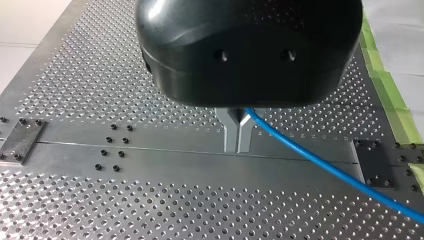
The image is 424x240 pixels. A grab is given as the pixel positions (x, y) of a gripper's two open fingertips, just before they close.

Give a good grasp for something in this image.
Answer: [[352, 223], [363, 194]]

